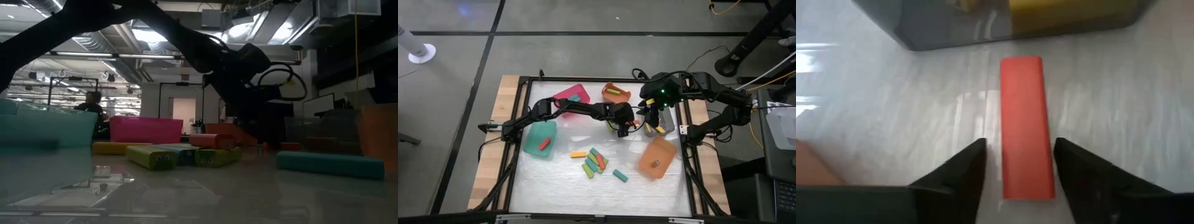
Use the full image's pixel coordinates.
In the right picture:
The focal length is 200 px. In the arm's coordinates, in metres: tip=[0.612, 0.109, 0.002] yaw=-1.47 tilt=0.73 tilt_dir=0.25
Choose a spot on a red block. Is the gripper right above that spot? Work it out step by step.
Red block: at (1026, 125)
Where the gripper would land: (1015, 149)
Gap right in the image ≈ 0.006 m
Gap up in the image ≈ 0.007 m
Image right, in the arm's axes = (cos(yaw), sin(yaw)) = (cos(-1.47), sin(-1.47)) = (0.101, -0.995)
Image up, in the arm's axes = (-sin(yaw), cos(yaw)) = (0.995, 0.101)
Move = gap right × image right + gap up × image up = 0.006 × (0.101, -0.995) + 0.007 × (0.995, 0.101) = (0.008, -0.005) m
Goal = tip + move = (0.612, 0.109) + (0.008, -0.005) = (0.620, 0.104) m
Length of the move = √(0.008² + (-0.005)²) = 0.009 m
Lined up (within 0.02 m)? 0.009 < 0.02, so yes
